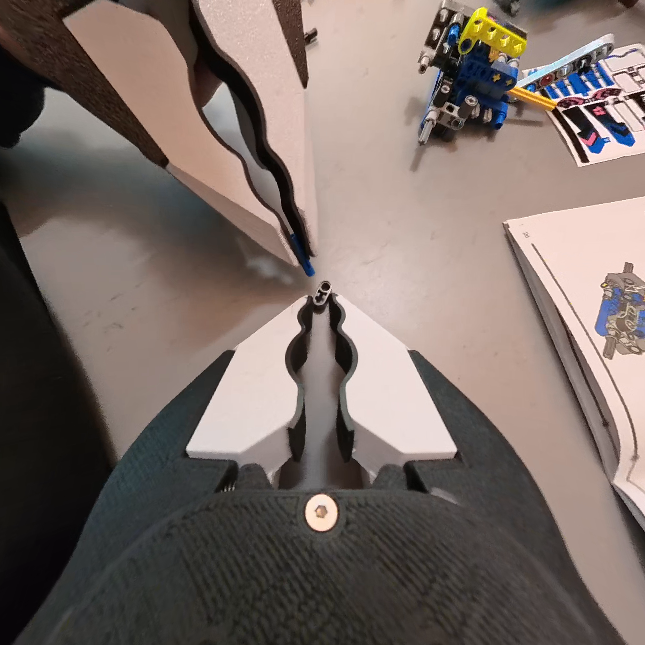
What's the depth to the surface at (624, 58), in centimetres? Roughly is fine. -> 18 centimetres.
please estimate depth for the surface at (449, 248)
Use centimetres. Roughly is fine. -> The surface at (449, 248) sits about 16 centimetres away.
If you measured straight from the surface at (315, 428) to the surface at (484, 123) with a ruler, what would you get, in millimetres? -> I'd say 208 millimetres.
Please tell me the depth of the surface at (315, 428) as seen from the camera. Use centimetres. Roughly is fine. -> Estimated at 14 centimetres.
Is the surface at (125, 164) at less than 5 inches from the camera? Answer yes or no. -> No
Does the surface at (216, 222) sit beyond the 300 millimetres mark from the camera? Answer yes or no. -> No
